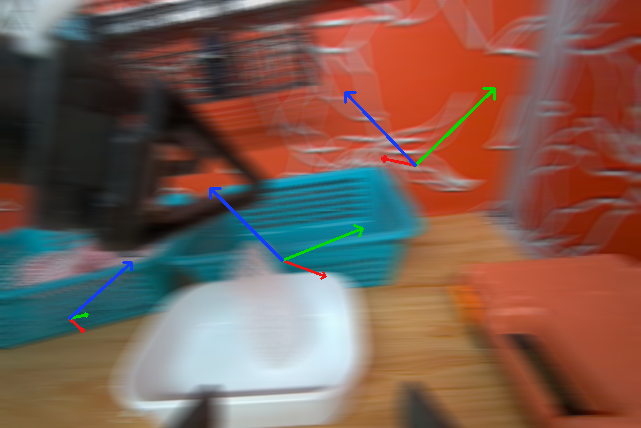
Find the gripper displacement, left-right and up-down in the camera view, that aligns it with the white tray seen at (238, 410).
Left by 6.7 centimetres; down by 15.0 centimetres
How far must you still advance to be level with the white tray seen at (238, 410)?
Roughly 9.5 centimetres
